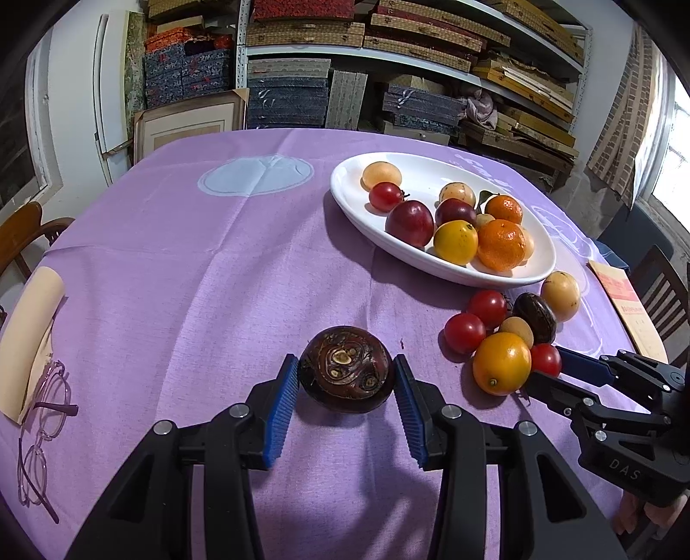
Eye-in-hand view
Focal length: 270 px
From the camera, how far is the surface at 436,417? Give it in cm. 7.5cm
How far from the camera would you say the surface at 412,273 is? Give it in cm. 21.2cm
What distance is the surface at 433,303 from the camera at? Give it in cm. 19.4cm
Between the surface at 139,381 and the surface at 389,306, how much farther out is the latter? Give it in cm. 6.5cm
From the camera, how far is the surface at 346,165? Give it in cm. 27.8cm
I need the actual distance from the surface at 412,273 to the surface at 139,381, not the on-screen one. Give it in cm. 21.6cm
